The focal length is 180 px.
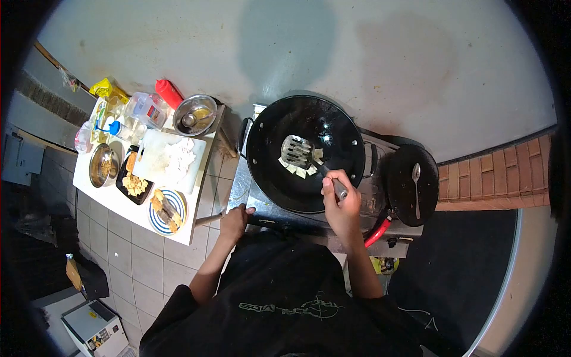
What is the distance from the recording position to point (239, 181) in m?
0.655

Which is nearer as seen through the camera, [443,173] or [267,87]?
[267,87]

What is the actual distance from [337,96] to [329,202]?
1.166 feet

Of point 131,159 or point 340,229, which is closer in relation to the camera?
point 340,229

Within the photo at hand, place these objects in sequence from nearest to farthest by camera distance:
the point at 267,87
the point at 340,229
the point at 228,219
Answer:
the point at 340,229
the point at 228,219
the point at 267,87

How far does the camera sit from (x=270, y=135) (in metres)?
0.479

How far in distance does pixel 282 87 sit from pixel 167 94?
18.12 inches

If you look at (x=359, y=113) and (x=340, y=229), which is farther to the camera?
(x=359, y=113)

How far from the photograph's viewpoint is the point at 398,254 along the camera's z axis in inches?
25.85

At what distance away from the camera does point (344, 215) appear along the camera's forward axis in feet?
1.010

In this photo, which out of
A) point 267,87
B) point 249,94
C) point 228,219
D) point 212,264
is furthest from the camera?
point 249,94

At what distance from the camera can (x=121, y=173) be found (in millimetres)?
597

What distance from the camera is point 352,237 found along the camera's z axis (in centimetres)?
31.2

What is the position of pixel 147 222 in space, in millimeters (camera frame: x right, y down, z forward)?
(-560, 192, 591)

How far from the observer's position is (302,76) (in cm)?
45.4

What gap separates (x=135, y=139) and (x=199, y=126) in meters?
0.352

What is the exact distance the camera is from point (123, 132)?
59.5 cm

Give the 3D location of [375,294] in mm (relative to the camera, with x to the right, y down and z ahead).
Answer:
(216, 274, 319)

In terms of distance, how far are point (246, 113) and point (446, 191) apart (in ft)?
3.373

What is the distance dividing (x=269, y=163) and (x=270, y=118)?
0.121 meters

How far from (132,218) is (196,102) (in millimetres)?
579

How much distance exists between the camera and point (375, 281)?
0.324 m

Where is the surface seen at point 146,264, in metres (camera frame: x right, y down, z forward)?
(-1.216, 0.784, 1.153)
